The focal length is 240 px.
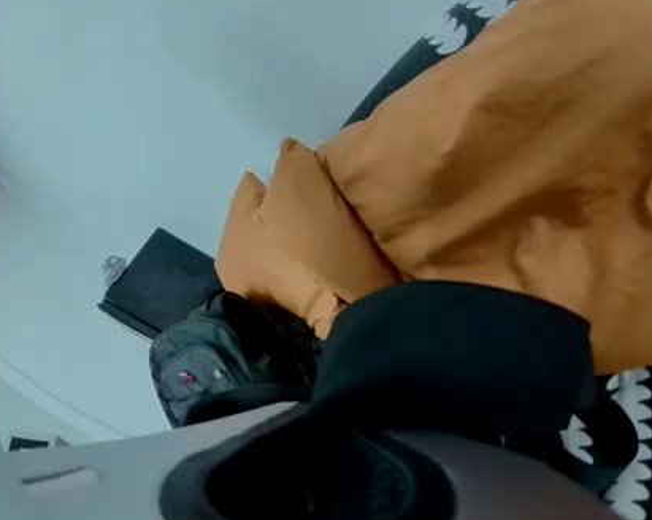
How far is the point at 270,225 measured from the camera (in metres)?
0.448

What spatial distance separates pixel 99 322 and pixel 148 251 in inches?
31.68

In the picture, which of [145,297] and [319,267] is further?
[145,297]

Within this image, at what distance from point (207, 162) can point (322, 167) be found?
40.2cm

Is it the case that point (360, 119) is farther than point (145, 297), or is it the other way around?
point (145, 297)

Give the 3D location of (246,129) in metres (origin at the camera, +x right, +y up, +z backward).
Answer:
(-0.170, 0.291, -0.485)

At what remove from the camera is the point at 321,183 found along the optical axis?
36.4 cm

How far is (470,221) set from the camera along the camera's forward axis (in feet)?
0.702

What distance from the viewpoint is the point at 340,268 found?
0.410m

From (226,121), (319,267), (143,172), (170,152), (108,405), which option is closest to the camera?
(319,267)

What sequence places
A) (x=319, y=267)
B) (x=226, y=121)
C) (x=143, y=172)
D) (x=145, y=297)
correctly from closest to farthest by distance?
1. (x=319, y=267)
2. (x=226, y=121)
3. (x=143, y=172)
4. (x=145, y=297)

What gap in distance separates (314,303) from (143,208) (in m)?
0.847

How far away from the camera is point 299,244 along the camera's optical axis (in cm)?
42.2

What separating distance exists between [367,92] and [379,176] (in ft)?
0.709

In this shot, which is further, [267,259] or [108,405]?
[108,405]

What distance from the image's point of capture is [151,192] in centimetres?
73.4

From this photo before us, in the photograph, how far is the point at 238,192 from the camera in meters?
0.533

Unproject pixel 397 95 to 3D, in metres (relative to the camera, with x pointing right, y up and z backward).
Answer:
(0.084, 0.194, -0.254)

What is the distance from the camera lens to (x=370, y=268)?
38.9cm

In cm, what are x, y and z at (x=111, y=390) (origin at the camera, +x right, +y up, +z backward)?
(-127.4, -74.8, -98.7)

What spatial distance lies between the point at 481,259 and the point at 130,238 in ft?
4.739

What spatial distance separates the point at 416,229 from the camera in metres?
0.265

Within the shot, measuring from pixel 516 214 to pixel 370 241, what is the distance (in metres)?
0.213
